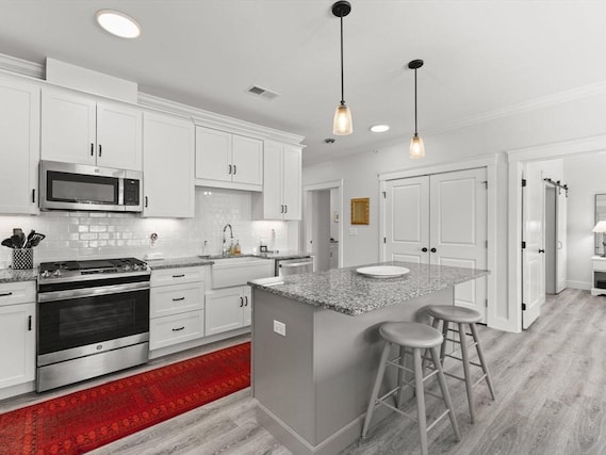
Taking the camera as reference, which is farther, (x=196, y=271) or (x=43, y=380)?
(x=196, y=271)

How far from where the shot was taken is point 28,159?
8.44 feet

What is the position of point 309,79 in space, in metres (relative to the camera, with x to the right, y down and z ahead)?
(0.06, -1.40, 2.94)

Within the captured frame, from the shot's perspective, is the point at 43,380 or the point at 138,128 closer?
the point at 43,380

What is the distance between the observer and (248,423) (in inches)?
81.8

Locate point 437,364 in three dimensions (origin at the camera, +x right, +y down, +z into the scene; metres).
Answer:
(0.79, 0.81, 1.83)

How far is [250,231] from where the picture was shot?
4455 mm

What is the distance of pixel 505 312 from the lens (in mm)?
3757

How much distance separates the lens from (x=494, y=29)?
2.19 metres

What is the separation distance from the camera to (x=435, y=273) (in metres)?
2.43

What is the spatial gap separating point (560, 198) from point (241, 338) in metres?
6.05

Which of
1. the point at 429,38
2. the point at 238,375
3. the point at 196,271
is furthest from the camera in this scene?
the point at 196,271

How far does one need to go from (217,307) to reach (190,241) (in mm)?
935

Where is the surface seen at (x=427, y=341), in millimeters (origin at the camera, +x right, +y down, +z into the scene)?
(670, 612, 1666)

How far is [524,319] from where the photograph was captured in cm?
375

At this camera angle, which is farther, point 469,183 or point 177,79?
point 469,183

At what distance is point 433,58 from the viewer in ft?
8.42

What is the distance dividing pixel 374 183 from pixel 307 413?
4.01 m

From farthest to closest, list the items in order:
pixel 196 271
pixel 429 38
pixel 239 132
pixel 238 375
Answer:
1. pixel 239 132
2. pixel 196 271
3. pixel 238 375
4. pixel 429 38

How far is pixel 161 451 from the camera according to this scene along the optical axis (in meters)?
1.82

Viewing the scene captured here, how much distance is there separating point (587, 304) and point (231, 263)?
5613 mm

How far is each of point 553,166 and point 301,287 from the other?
548 centimetres

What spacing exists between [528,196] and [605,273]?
322cm
